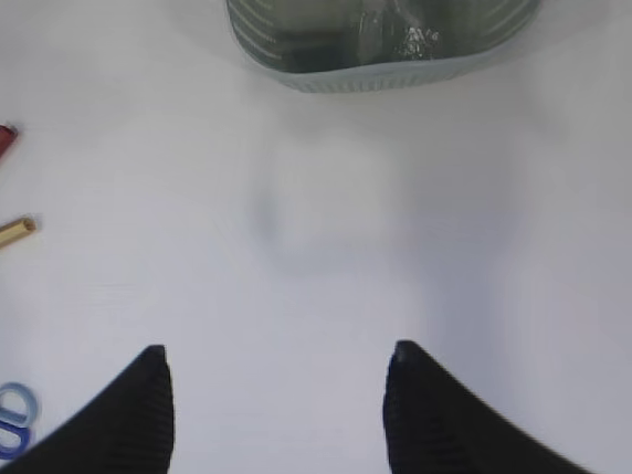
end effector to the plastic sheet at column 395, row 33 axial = 24.1 cm.
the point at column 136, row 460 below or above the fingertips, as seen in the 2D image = Below.
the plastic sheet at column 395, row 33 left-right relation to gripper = Right.
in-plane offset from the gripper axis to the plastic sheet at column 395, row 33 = 7.5 cm to the right / 5.3 cm up.
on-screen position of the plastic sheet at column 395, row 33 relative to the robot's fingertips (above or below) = Above.
